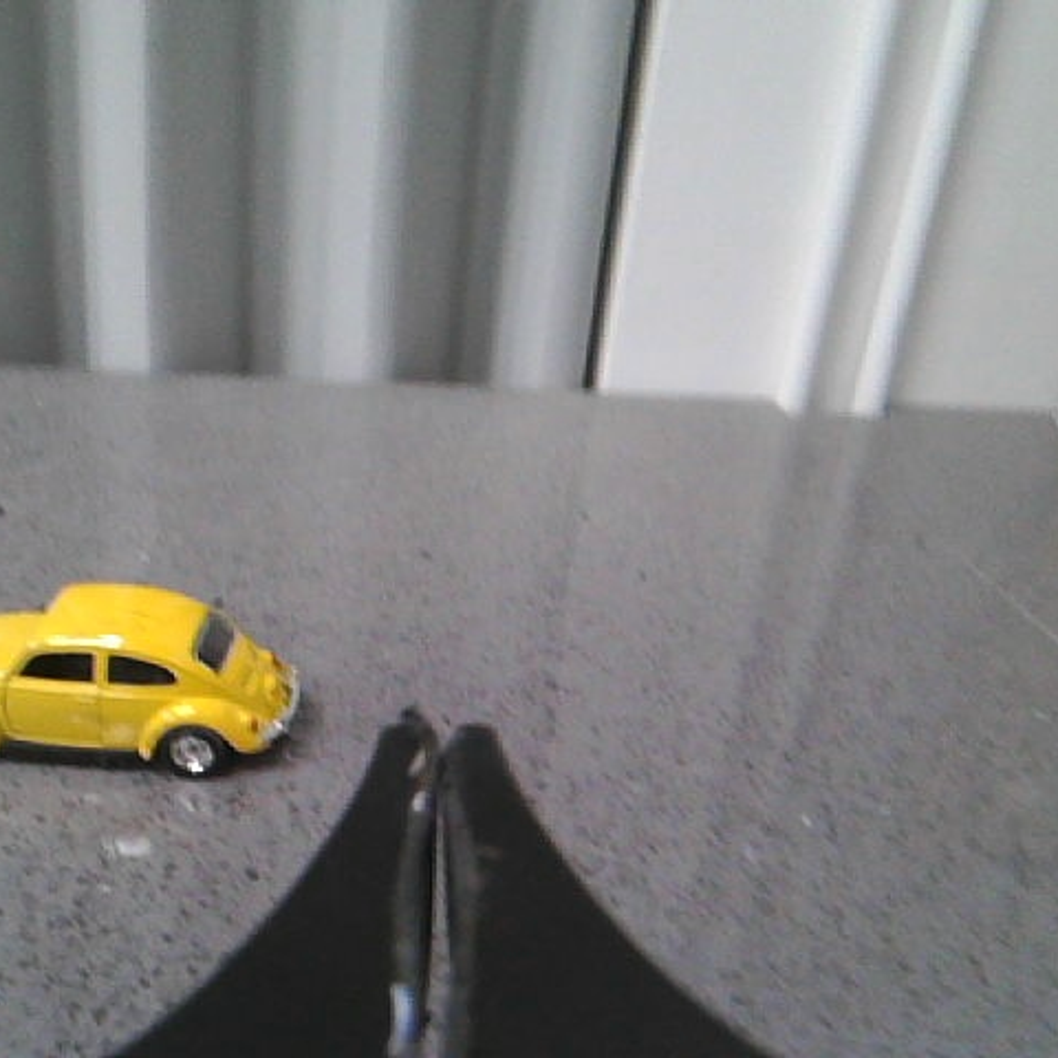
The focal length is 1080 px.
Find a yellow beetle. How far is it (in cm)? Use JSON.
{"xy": [126, 666], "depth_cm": 29.7}
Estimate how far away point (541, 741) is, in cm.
33.2
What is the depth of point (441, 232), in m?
0.653
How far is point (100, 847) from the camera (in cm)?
27.7
